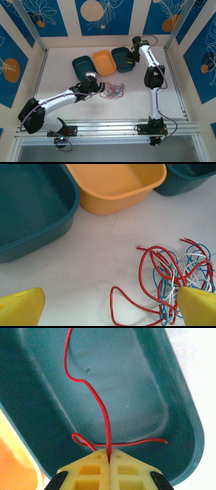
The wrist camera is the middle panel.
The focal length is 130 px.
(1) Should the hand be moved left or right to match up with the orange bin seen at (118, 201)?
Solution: Right, that's it.
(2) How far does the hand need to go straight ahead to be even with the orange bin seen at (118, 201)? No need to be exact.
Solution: Around 14cm forward.
